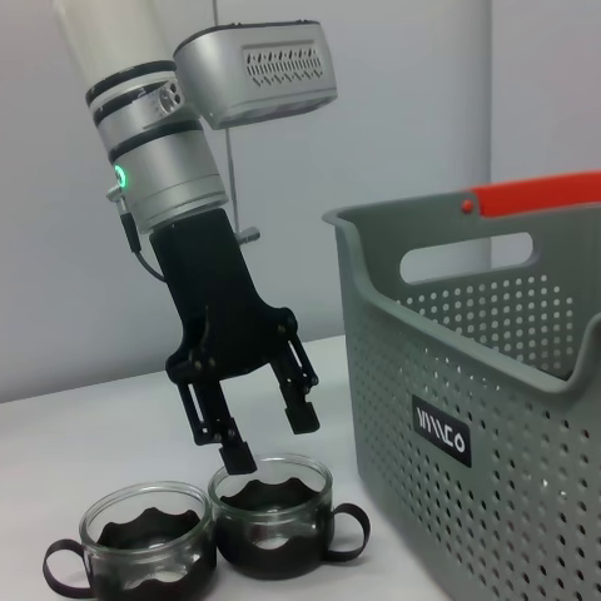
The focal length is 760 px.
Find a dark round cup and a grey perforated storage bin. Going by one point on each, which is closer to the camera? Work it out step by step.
Dark round cup: at (274, 513), depth ≈ 43.8 cm
Grey perforated storage bin: at (534, 500), depth ≈ 32.0 cm
Compare the depths: 32.0 < 43.8
Answer: grey perforated storage bin
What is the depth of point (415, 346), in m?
0.395
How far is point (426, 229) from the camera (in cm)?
55.9
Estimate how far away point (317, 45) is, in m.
0.432
